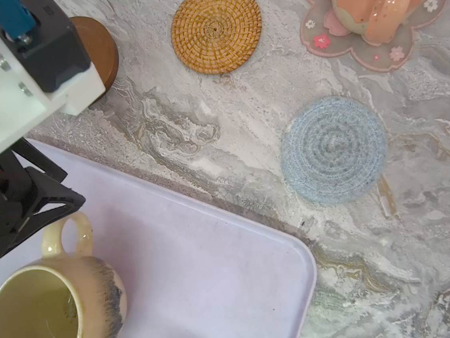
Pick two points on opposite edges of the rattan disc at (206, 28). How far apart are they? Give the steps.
True size ≈ 10.8 cm
Edge pixels: (171, 28), (261, 28)
Size in the image = 261 - 171 = 90 px
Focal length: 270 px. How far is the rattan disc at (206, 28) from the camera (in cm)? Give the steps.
Depth = focal length * true size / size in the image = 270 * 10.8 / 90 = 32.4 cm
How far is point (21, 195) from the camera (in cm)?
16.3
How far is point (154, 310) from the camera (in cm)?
29.0
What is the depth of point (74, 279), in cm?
21.7
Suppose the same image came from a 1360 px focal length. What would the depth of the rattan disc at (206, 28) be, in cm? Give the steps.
Depth = focal length * true size / size in the image = 1360 * 10.8 / 90 = 163.2 cm
